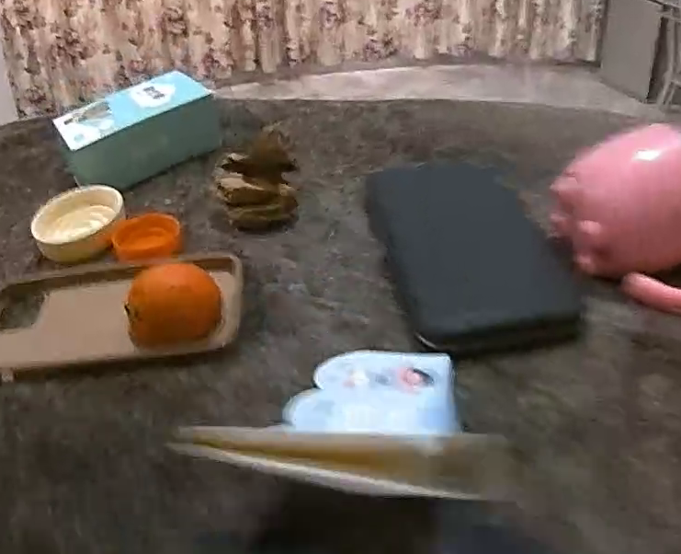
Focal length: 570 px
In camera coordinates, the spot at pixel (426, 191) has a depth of 320 mm.
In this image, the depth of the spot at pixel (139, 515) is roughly 176 mm.
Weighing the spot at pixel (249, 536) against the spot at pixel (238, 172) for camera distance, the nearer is the spot at pixel (249, 536).
